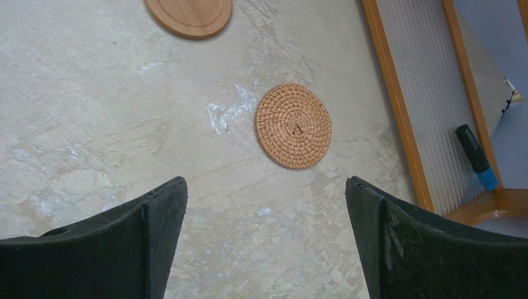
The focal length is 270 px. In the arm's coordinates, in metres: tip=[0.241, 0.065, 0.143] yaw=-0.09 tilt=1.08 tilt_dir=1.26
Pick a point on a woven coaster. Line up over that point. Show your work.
Woven coaster: pixel (292, 118)
Spot straight below the gripper: (216, 186)
Offset right in the image ≈ 0.083 m
Offset up in the image ≈ 0.078 m
Image right, in the arm's axes = (cos(yaw), sin(yaw)) = (cos(-0.09), sin(-0.09)) = (0.996, -0.090)
Image up, in the arm's axes = (-sin(yaw), cos(yaw)) = (0.090, 0.996)
Move = offset right × image right + offset up × image up = 0.083 × (0.996, -0.090) + 0.078 × (0.090, 0.996) = (0.090, 0.070) m
Target = tip + move = (0.241, 0.065) + (0.090, 0.070) = (0.331, 0.135) m
Distance to move = √(0.090² + 0.070²) = 0.114 m
Lined up already (within 0.02 m)? 0.114 ≥ 0.02, so no
